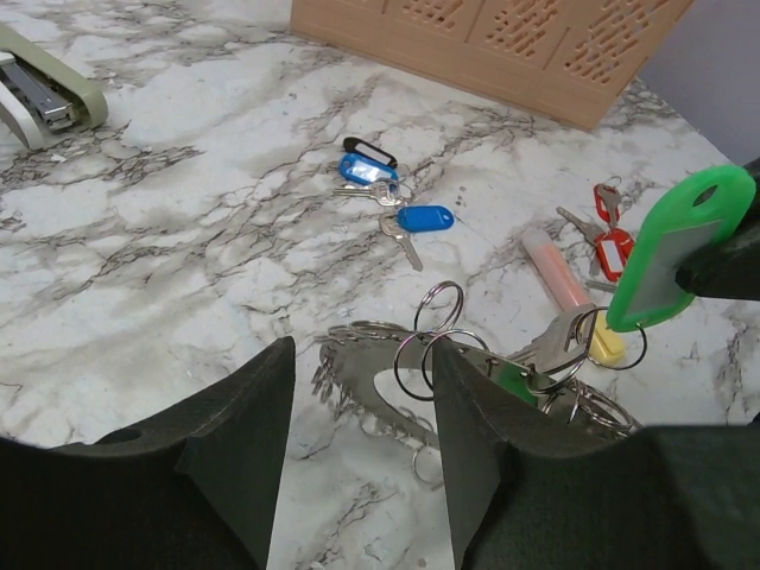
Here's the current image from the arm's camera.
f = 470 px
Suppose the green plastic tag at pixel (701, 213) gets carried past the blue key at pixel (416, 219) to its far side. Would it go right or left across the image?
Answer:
left
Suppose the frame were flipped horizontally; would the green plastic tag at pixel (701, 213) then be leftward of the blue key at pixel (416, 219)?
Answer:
yes
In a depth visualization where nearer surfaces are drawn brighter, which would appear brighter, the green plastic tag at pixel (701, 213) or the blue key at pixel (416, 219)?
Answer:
the green plastic tag
